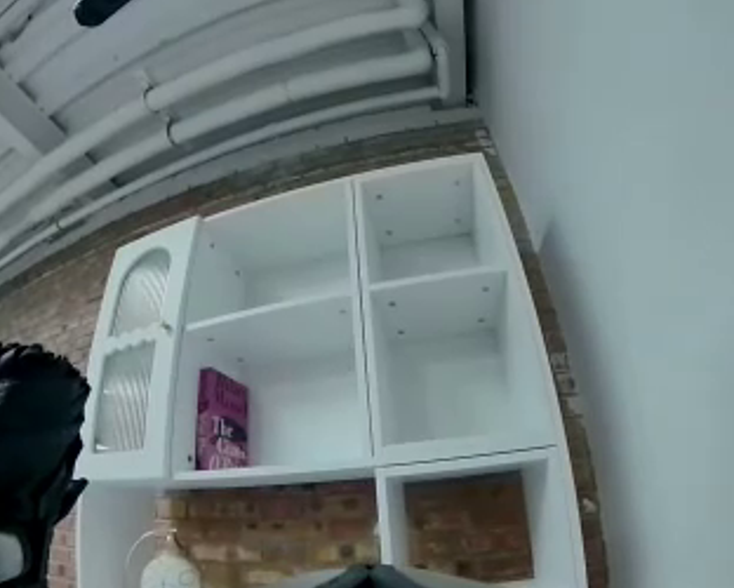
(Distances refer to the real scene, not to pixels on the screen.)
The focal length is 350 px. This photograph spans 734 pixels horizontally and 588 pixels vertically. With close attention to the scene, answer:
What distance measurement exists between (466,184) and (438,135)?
2.226ft

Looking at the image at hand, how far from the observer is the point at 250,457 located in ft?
2.67

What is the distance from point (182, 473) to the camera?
0.59m

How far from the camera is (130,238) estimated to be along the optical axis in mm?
1565

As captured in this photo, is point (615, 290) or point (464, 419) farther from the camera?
point (464, 419)

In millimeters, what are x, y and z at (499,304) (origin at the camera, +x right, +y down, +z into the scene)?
(282, 15, 741)

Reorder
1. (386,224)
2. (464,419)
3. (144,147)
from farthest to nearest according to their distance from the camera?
1. (144,147)
2. (386,224)
3. (464,419)

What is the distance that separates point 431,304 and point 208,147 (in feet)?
4.09

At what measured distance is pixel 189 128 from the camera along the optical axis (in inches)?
52.70

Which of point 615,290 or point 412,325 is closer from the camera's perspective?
point 615,290

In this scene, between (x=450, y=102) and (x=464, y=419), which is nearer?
(x=464, y=419)

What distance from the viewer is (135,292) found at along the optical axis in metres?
0.86

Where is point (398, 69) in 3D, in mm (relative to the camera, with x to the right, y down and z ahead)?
(106, -795, 1222)

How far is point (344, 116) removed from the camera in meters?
1.41

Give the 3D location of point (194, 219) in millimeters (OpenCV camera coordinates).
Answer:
(-452, -211, 919)

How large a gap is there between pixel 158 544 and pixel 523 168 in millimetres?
1546

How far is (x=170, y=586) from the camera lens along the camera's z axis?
533mm

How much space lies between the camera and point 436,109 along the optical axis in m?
1.50

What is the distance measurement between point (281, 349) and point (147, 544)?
66.1 cm

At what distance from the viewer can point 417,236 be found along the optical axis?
40.17 inches

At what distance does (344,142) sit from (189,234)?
0.87 meters

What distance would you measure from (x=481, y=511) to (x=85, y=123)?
95.57 inches

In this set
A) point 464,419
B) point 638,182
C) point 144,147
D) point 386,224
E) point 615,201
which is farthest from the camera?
point 144,147
